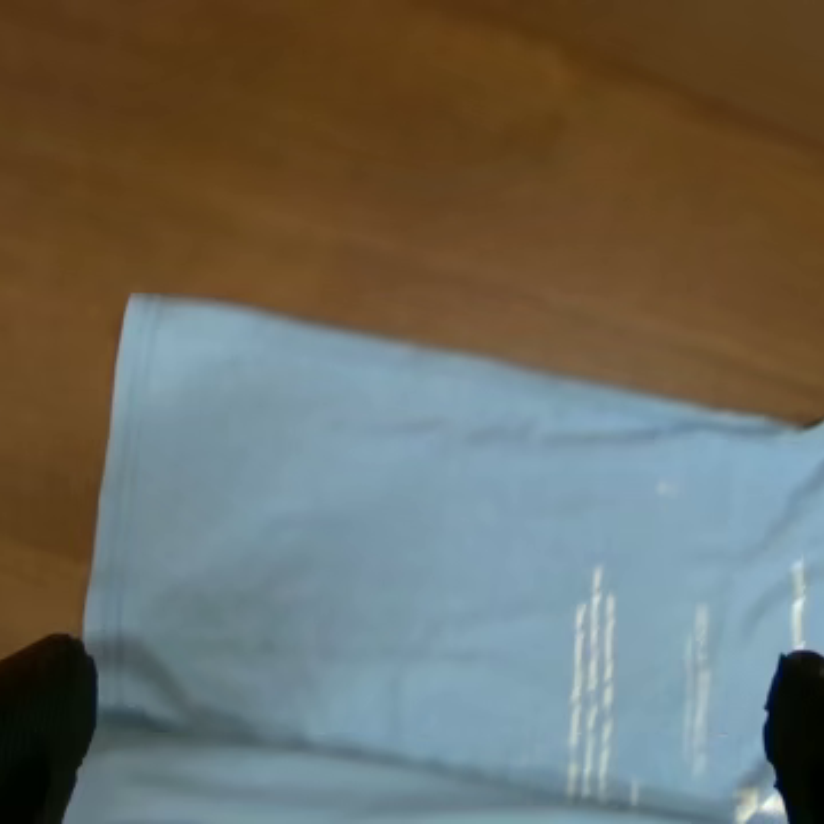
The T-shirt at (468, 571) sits 304 millimeters from the gripper's fingertips.
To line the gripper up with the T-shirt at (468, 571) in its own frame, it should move 16 millimeters to the right and 176 millimeters down.
